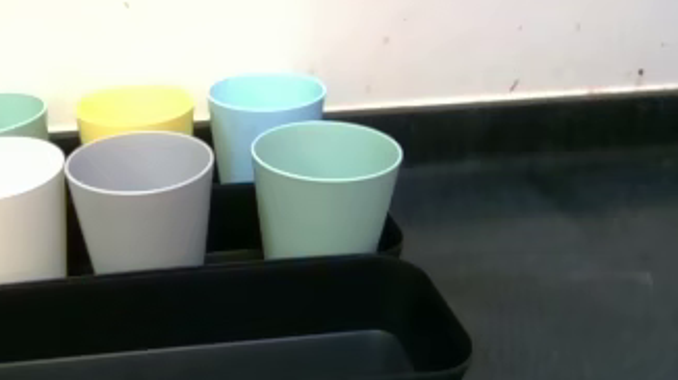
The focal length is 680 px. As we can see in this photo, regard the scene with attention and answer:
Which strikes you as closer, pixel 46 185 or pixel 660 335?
pixel 46 185

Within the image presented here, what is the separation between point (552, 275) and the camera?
16.80 inches

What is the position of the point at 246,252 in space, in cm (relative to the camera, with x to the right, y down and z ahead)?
(-5.6, 3.7, 40.4)

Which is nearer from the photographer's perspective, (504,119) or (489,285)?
(489,285)

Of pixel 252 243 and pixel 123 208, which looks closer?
pixel 123 208

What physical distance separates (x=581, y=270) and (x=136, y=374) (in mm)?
272

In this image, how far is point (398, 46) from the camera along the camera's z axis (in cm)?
51.5

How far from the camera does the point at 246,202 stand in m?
0.408

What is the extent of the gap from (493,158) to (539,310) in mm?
195

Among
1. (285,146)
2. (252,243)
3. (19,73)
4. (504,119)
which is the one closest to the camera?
(285,146)

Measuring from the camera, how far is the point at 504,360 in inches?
13.81

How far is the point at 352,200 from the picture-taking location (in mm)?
331

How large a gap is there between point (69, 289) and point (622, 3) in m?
0.449

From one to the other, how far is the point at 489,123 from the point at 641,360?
23.5 cm

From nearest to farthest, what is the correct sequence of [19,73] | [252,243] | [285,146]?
[285,146] → [252,243] → [19,73]

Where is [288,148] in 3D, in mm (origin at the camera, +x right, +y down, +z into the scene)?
(-29, -22, 372)

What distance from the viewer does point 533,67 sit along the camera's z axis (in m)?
0.555

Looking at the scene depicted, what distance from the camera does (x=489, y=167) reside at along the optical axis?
1.834 ft

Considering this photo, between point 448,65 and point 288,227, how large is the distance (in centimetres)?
24.4

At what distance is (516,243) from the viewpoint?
458mm

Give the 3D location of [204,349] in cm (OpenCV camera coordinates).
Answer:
(-6.7, 8.0, 32.9)

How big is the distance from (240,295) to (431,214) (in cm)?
19.5

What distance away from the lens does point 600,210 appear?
0.506 meters
